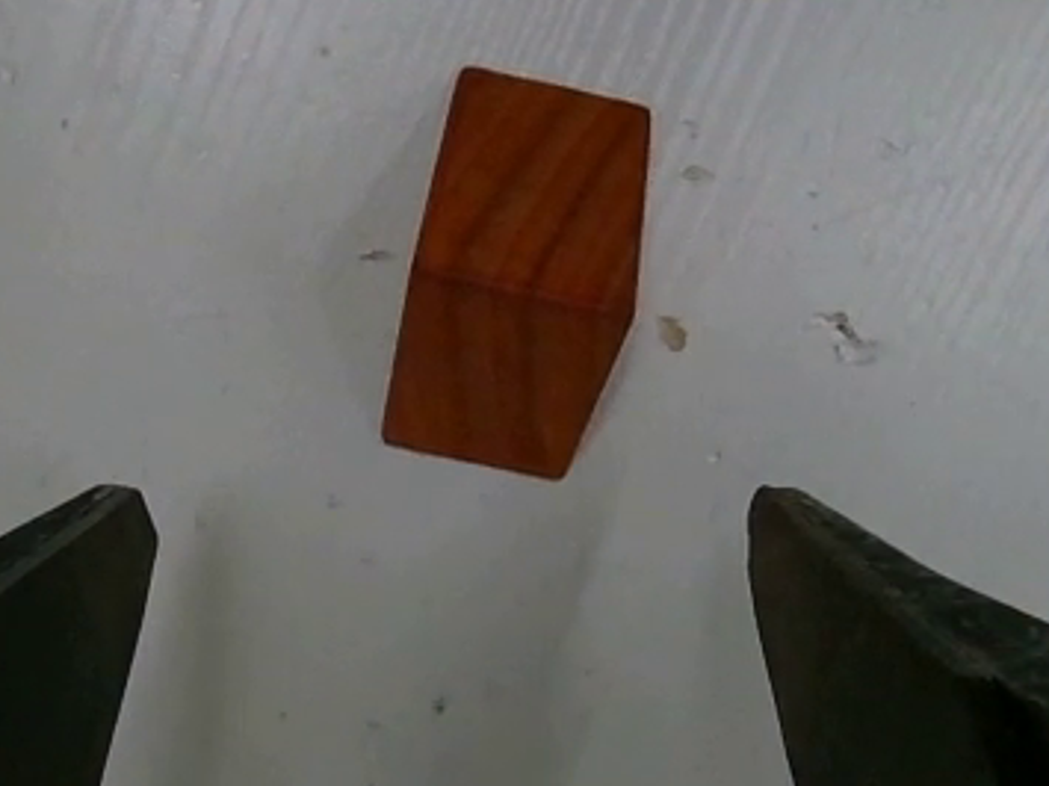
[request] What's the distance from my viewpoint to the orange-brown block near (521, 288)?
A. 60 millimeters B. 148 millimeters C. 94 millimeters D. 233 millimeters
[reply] B
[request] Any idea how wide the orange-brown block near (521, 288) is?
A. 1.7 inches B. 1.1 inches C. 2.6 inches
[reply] B
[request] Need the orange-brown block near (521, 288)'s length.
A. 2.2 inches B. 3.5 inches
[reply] A
